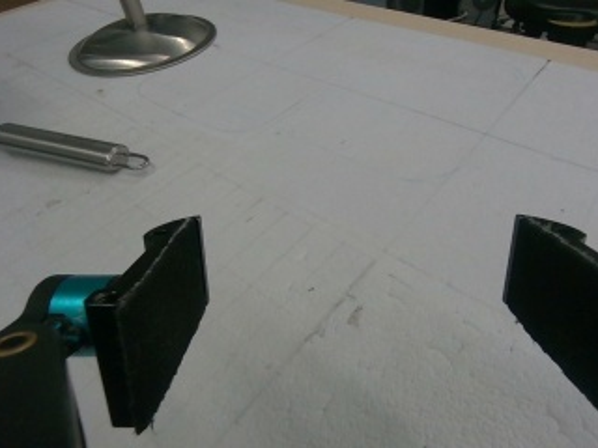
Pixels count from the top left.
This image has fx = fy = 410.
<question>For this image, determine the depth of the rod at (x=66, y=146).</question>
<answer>approximately 27.2cm</answer>
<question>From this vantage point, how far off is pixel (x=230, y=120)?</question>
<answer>approximately 30.2cm</answer>
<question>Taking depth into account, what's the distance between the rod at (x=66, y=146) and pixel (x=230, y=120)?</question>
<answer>approximately 11.1cm</answer>
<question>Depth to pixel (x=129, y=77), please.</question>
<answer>approximately 37.0cm</answer>
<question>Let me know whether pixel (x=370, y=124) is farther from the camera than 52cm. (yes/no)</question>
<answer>no</answer>
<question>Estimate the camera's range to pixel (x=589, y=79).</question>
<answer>approximately 29.4cm</answer>
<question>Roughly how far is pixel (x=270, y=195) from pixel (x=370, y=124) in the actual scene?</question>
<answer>approximately 9.4cm</answer>
